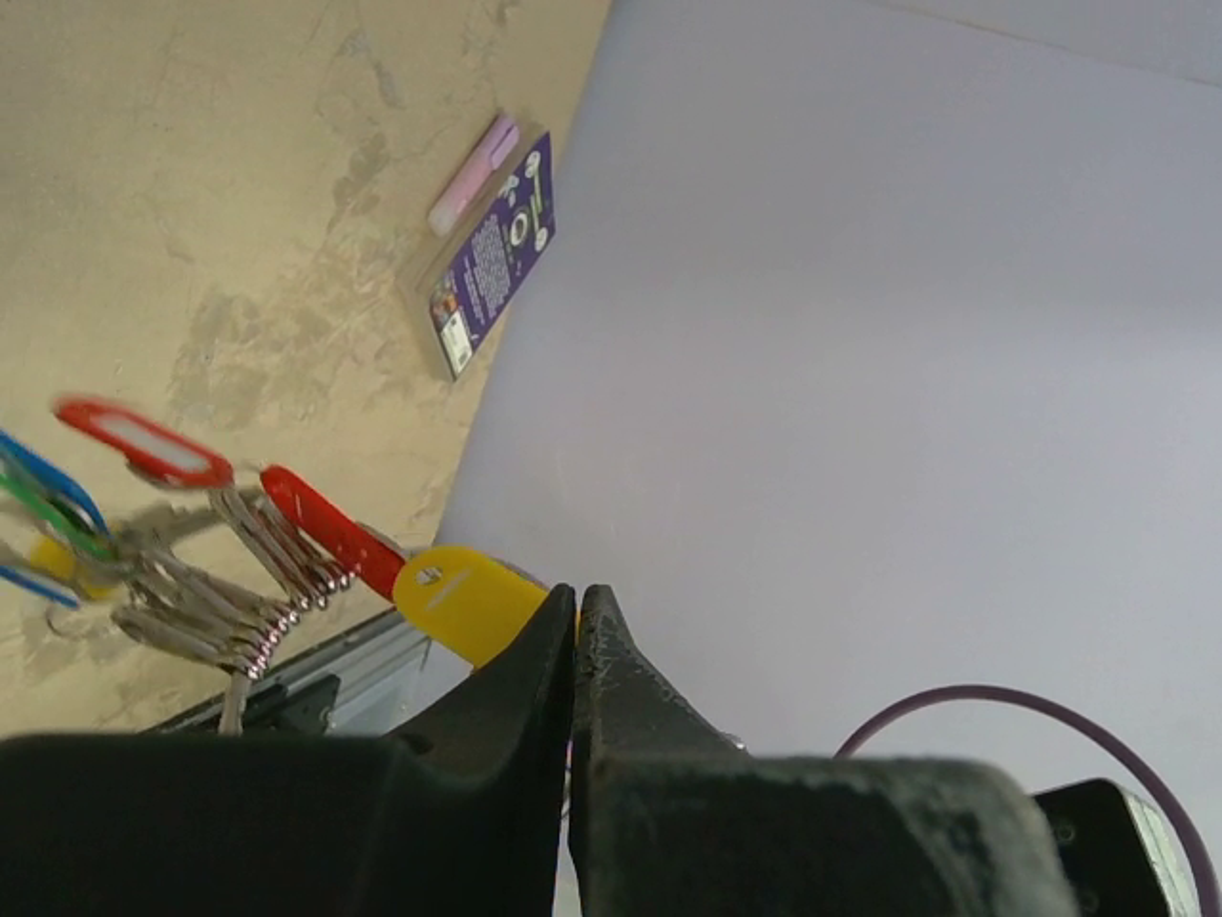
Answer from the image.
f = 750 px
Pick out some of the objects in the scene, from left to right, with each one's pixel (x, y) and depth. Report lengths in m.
1. pink highlighter: [491, 151], 0.589 m
2. purple box: [506, 243], 0.655 m

